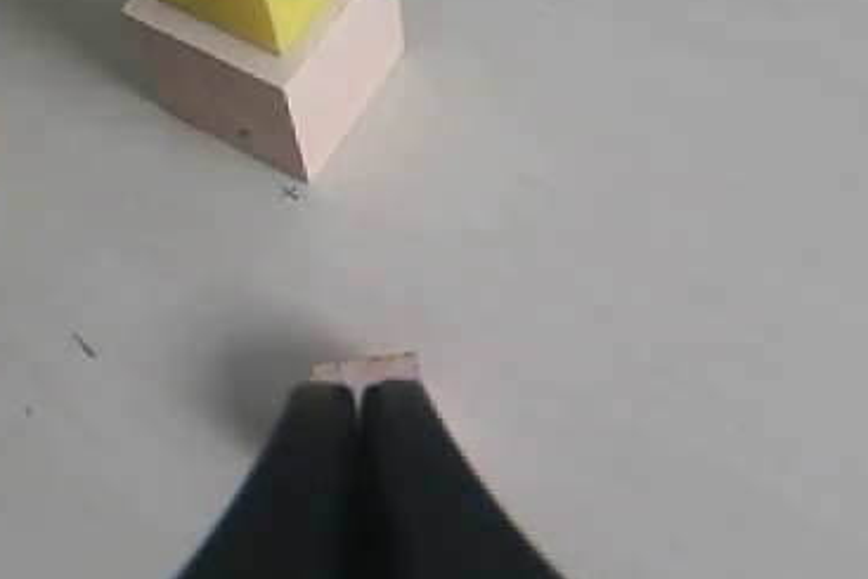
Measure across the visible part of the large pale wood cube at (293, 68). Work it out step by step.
Physical size ≈ 11.1 cm
Endpoints: (159, 101), (403, 43)
Size in the image = √((403 - 159)² + (101 - 43)²) = 251 px
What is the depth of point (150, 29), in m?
0.459
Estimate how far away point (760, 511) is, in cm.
42.3
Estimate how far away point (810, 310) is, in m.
0.457
